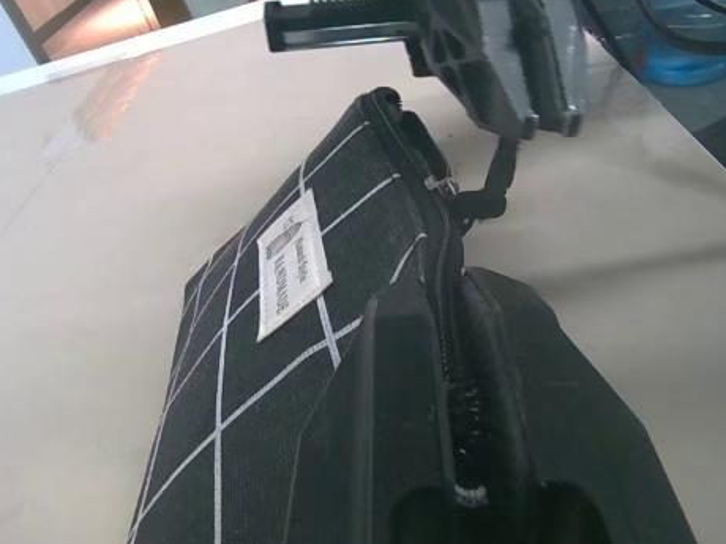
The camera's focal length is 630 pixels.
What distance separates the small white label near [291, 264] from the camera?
6.8 in
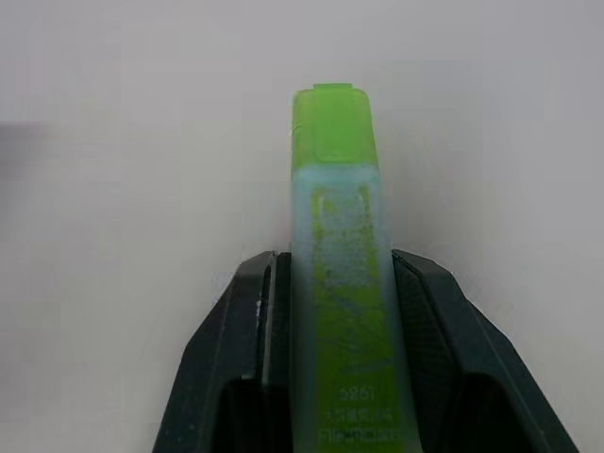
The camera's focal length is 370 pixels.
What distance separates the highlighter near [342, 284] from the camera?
3.1 in
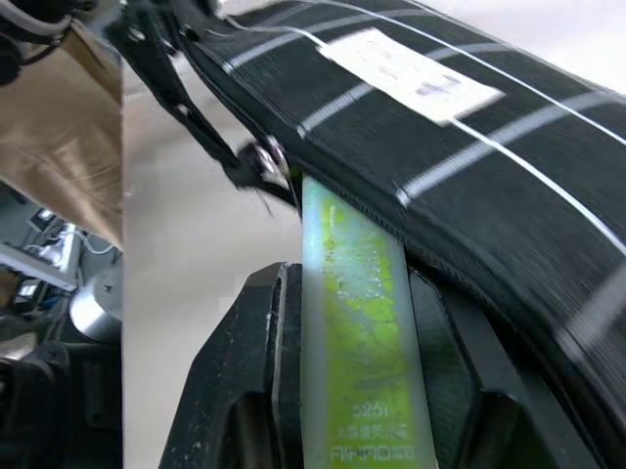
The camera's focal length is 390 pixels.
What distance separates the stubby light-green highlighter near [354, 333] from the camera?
2.9 in
